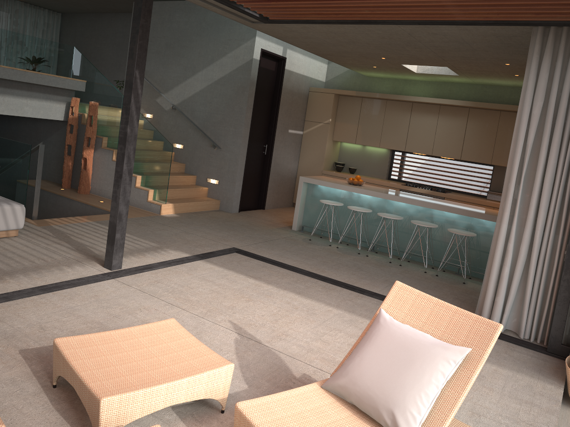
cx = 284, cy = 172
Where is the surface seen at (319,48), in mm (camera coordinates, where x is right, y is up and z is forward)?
(537, 1942, 7718)

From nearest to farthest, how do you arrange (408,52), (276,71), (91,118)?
(408,52), (91,118), (276,71)

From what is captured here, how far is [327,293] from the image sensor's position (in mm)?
5184

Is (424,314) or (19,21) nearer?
(424,314)

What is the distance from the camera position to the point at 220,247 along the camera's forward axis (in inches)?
251

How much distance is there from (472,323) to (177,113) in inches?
309

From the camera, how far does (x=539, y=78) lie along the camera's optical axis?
15.1 ft

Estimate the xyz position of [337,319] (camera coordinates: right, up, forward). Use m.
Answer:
(0.48, -1.35, 4.51)

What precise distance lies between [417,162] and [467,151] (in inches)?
48.1

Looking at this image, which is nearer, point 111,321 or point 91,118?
point 111,321

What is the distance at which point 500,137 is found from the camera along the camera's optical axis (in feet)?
28.0

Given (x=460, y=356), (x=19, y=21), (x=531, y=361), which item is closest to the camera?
(x=460, y=356)

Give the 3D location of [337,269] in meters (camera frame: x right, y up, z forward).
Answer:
(0.65, -1.21, 6.12)

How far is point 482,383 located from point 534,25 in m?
3.16

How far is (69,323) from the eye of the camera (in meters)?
3.65

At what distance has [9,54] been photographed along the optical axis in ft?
25.7

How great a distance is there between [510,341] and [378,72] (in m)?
5.92

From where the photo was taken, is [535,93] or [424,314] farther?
[535,93]

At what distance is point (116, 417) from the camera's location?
235cm

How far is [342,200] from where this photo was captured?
25.7 feet

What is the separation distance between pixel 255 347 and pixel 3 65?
6.62m

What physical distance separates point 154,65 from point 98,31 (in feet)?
20.9

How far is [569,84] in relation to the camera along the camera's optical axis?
444cm
